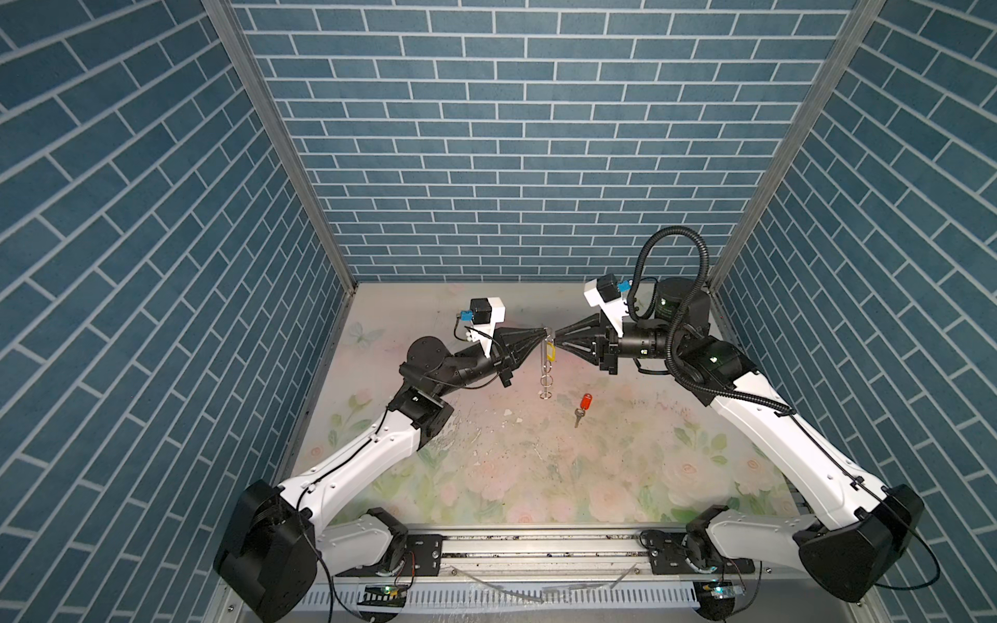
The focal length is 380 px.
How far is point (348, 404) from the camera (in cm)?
96.5
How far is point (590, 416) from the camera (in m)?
0.948
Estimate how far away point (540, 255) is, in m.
1.187
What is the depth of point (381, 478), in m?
0.851
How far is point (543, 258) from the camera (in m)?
1.193
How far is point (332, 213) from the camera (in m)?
1.084
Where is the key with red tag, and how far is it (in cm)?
(586, 401), 96.6 cm
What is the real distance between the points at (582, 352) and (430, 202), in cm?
65.7
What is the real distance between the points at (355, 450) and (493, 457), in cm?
44.4
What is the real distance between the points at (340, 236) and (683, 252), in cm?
103.7
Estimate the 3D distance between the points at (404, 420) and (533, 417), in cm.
44.9
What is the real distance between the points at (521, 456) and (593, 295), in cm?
49.2
